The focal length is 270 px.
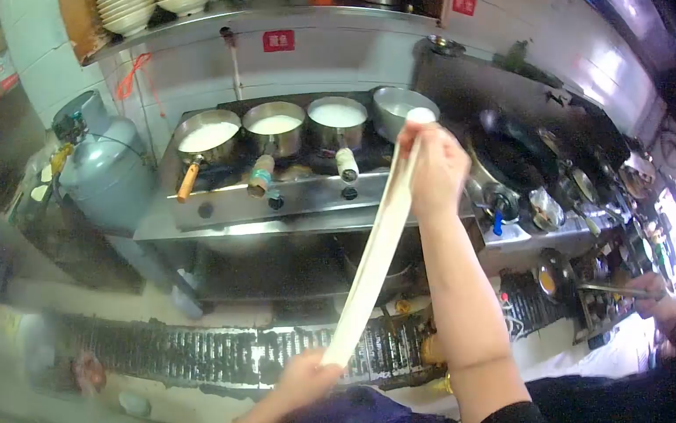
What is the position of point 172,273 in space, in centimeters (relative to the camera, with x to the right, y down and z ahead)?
(-76.4, 28.2, 106.8)

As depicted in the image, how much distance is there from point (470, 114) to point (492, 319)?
1052 millimetres

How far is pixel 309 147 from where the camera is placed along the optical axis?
31.47 inches

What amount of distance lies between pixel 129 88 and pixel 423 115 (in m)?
1.303

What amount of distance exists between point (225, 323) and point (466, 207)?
1297 millimetres

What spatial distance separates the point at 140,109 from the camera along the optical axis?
3.252 ft

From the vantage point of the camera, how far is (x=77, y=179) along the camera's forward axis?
0.617m

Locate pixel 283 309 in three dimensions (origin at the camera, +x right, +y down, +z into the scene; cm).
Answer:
(-27.3, 50.0, 130.7)

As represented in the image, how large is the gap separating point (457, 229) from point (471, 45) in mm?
1198

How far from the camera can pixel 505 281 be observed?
1497mm

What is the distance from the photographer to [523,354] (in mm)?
1072

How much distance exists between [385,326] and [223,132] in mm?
1183

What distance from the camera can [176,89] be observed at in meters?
1.085

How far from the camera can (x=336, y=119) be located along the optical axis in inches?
30.52

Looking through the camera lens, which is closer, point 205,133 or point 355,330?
point 355,330

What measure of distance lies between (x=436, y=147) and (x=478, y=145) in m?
0.925

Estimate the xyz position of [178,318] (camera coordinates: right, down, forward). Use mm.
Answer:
(-847, 572, 1190)

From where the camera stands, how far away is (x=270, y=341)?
125.4 cm

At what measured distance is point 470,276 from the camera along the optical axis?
288mm
